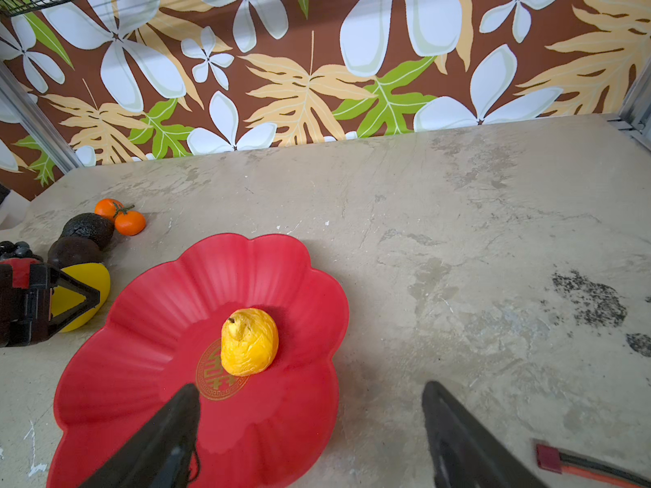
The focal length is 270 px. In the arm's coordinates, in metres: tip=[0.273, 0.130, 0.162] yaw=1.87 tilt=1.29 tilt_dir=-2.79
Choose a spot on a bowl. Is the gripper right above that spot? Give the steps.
Bowl: pixel (155, 338)
Where the gripper would land: (349, 479)
Offset right in the picture ≈ -0.190 m
Offset up in the picture ≈ 0.115 m
Picture right, in the arm's axes = (cos(yaw), sin(yaw)) = (cos(1.87), sin(1.87)) = (-0.295, 0.956)
Picture up, in the arm's axes = (-sin(yaw), cos(yaw)) = (-0.956, -0.295)
Move = offset right × picture right + offset up × picture up = -0.190 × (-0.295, 0.956) + 0.115 × (-0.956, -0.295) = (-0.054, -0.216) m
Target = tip + move = (0.273, 0.130) + (-0.054, -0.216) = (0.219, -0.086) m
Length of the move = √((-0.054)² + (-0.216)²) = 0.223 m
Lined up (within 0.02 m)? 0.223 ≥ 0.02, so no
